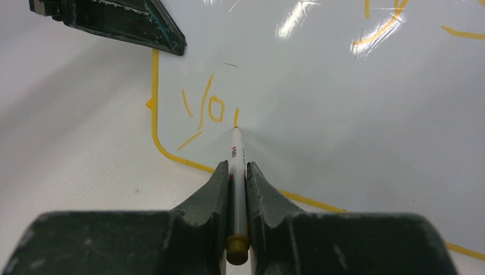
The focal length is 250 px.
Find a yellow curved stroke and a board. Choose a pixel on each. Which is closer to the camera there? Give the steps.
Yellow curved stroke: pixel (214, 99), depth ≈ 21.6 cm
Board: pixel (346, 79), depth ≈ 18.0 cm
Depths: 18.0 < 21.6
Closer: board
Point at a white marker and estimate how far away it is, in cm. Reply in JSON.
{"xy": [238, 240], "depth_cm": 8.4}
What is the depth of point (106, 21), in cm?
19.1
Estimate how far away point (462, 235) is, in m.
0.207
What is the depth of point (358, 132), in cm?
19.4
